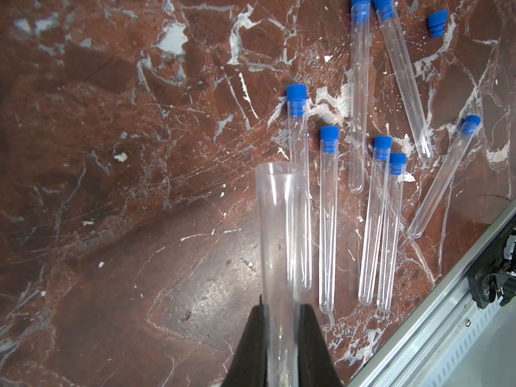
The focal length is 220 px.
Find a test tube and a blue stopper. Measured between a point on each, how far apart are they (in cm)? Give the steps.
Test tube: at (426, 209), depth ≈ 25.1 cm
Blue stopper: at (471, 122), depth ≈ 26.1 cm
Difference in the image plane ≈ 11.5 cm
Depth difference = 26.1 - 25.1 = 1.0 cm
Straight-line distance = √(difference in the image plane² + depth difference²) = √(11.5² + 1.0²) = 11.5 cm
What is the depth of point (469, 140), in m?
0.264
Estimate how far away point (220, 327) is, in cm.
17.3
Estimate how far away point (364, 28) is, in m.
0.188
